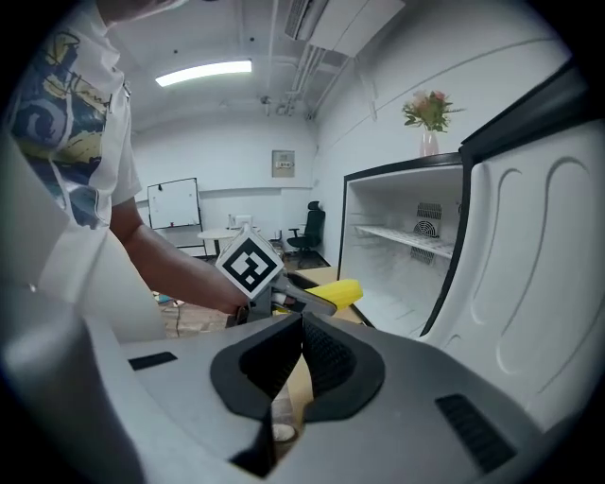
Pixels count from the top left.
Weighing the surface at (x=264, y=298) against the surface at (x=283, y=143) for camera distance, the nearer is the surface at (x=264, y=298).
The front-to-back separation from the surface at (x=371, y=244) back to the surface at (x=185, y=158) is 153 centimeters.
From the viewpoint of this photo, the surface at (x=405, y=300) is 44 centimeters away.
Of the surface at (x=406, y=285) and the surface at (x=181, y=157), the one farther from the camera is the surface at (x=181, y=157).
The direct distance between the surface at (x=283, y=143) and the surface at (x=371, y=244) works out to 286 centimeters.
